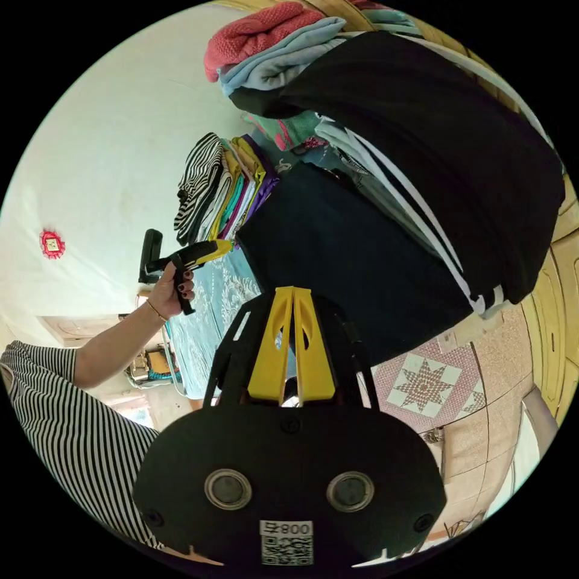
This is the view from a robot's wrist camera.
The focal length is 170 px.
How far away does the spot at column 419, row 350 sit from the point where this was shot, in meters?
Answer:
0.659 meters
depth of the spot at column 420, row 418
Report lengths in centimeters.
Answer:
61.4 centimeters
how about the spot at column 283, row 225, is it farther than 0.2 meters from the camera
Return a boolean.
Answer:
true
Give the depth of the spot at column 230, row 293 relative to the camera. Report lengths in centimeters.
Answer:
69.7 centimeters
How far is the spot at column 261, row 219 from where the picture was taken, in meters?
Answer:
0.326 meters
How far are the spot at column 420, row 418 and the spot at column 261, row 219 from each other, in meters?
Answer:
1.194 meters
